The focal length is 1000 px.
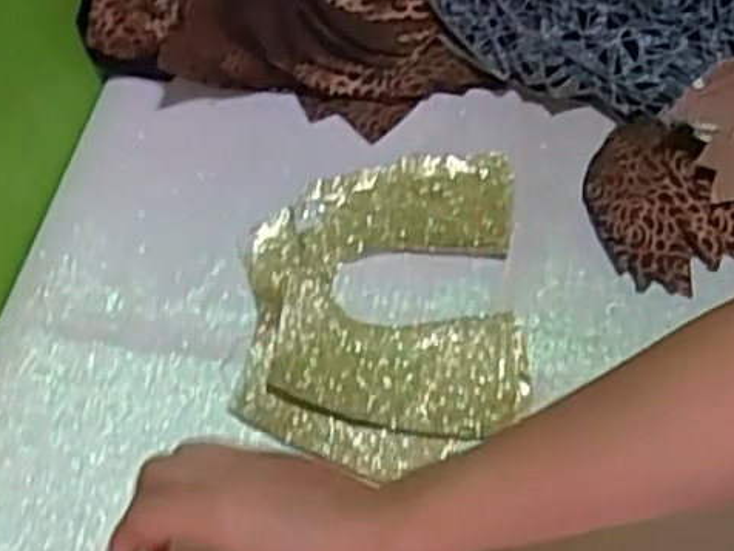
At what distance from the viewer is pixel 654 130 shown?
58.3 centimetres

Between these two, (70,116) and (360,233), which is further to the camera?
(70,116)

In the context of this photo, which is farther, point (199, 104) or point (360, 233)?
point (199, 104)

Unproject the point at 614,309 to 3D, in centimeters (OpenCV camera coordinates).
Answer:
(13.6, 1.8, 54.4)

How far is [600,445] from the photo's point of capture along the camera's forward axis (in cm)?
38.4

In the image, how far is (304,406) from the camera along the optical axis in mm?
526

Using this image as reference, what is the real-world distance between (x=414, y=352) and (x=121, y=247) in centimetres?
18.4

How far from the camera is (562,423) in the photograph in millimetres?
401

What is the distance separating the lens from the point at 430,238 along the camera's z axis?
22.29 inches

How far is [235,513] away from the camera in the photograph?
42.1 cm

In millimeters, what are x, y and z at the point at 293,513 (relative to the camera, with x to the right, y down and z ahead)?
(-29, 95, 421)

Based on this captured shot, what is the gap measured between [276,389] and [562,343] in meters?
0.152

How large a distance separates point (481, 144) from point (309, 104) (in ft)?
0.367

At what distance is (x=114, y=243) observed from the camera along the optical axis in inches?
23.23

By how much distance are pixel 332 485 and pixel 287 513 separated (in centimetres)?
2.4

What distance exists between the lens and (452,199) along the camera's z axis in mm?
579

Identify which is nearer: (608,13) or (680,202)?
(680,202)

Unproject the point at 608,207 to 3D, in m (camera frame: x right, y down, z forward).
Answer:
(0.138, -0.039, 0.561)

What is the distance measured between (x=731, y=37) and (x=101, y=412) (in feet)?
1.428

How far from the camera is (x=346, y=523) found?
419 mm

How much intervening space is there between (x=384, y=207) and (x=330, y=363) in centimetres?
9.8
